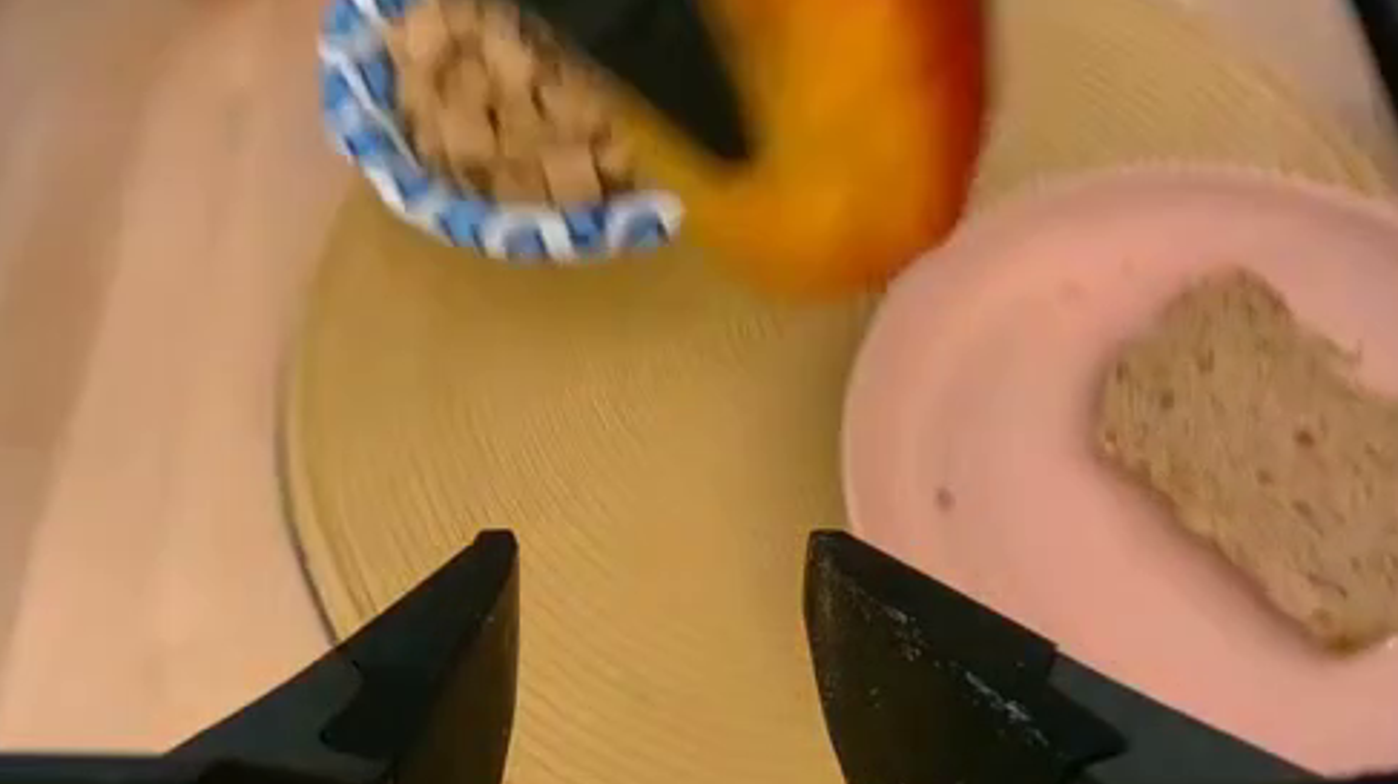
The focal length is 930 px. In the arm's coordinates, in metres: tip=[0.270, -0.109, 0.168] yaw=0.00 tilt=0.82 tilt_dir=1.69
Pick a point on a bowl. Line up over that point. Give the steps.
Bowl: pixel (480, 124)
Where the gripper would land: (689, 744)
Offset right in the image ≈ -0.062 m
Offset up in the image ≈ 0.209 m
Image right, in the arm's axes = (cos(yaw), sin(yaw)) = (cos(0.00), sin(0.00)) = (1.000, 0.000)
Image up, in the arm's axes = (-sin(yaw), cos(yaw)) = (0.000, 1.000)
Move = offset right × image right + offset up × image up = -0.062 × (1.000, 0.000) + 0.209 × (0.000, 1.000) = (-0.062, 0.209) m
Target = tip + move = (0.270, -0.109) + (-0.062, 0.209) = (0.208, 0.100) m
Distance to move = √((-0.062)² + 0.209²) = 0.218 m
Lined up already (within 0.02 m)? 0.218 ≥ 0.02, so no
